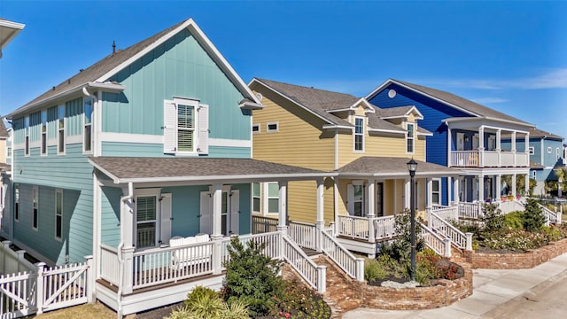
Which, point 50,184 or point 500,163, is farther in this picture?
point 500,163

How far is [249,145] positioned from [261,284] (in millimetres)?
6541

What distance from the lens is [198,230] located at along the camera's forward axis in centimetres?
1317

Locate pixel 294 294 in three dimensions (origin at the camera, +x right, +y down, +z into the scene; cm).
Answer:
(31, 381, 1074)

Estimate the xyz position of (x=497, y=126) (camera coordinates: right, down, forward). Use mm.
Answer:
(15018, -2332, 26734)

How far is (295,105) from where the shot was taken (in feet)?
64.2

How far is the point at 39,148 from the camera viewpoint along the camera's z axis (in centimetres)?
1544

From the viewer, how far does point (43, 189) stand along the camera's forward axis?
50.6 ft

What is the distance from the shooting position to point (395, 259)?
49.6 feet

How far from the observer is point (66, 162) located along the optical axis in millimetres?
12992

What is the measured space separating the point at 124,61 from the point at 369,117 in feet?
45.8

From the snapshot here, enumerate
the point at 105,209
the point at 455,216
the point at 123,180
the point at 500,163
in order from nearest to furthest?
the point at 123,180
the point at 105,209
the point at 455,216
the point at 500,163

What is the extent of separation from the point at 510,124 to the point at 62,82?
28.8 meters

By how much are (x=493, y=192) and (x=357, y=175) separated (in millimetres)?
19687

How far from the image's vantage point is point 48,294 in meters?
10.5

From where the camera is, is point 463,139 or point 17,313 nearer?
point 17,313

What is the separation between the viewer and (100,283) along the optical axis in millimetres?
10445

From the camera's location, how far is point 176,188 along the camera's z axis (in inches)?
497

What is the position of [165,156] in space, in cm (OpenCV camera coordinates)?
(-392, -10, 1262)

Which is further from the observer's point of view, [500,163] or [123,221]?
[500,163]

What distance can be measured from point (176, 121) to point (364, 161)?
9503 millimetres

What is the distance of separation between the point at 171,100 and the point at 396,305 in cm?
981

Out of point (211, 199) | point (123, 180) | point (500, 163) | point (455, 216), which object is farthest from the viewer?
point (500, 163)
